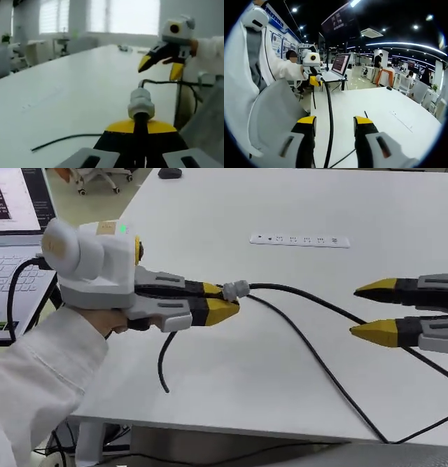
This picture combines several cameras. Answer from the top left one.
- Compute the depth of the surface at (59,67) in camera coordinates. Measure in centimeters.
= 102.4
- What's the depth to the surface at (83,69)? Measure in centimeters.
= 99.4
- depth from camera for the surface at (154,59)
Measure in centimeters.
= 27.2
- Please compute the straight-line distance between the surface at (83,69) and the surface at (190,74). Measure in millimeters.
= 2114
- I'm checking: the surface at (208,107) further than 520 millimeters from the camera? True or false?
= false
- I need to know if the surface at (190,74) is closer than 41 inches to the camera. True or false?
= false
